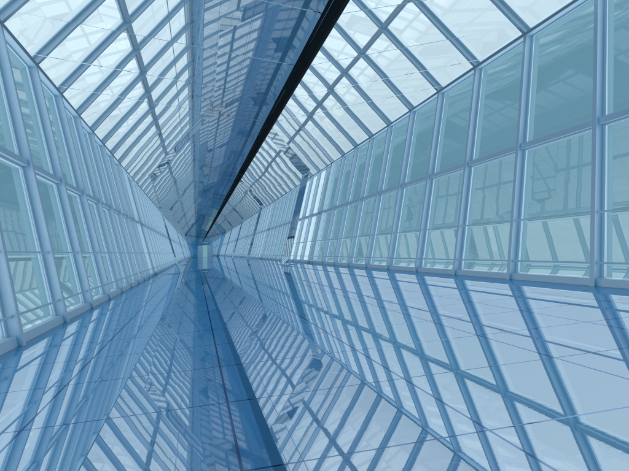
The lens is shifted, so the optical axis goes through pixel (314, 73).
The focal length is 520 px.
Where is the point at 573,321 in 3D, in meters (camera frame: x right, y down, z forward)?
(2.20, 2.11, 4.43)

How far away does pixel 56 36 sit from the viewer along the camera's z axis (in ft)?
28.0

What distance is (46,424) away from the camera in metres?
2.65

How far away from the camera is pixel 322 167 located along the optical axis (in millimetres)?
25494

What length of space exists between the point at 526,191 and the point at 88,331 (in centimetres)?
3816

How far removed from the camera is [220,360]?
12.8 ft

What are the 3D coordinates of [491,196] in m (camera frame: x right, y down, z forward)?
(12.52, 8.69, 36.74)

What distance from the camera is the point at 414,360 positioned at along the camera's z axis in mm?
3434

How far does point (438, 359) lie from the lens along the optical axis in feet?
11.2

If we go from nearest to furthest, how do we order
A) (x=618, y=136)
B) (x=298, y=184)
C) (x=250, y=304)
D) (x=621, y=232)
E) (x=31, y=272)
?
(x=250, y=304) → (x=31, y=272) → (x=298, y=184) → (x=621, y=232) → (x=618, y=136)

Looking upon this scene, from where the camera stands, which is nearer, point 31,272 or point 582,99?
point 31,272

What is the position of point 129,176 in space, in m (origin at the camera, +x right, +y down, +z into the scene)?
(-8.77, 4.90, 24.62)

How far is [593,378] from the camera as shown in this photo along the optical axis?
2.75 metres

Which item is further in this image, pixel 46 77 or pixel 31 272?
pixel 31 272

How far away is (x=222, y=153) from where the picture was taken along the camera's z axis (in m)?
16.3

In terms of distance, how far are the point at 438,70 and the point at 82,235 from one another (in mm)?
15043

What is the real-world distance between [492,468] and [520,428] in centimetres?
42

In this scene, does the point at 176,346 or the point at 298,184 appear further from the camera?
the point at 298,184

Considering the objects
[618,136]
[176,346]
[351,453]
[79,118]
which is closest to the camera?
[351,453]

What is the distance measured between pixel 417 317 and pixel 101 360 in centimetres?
296

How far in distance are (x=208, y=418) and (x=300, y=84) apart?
279 inches

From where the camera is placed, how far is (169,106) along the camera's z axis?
11.8 meters

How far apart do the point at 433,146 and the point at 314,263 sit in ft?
38.4
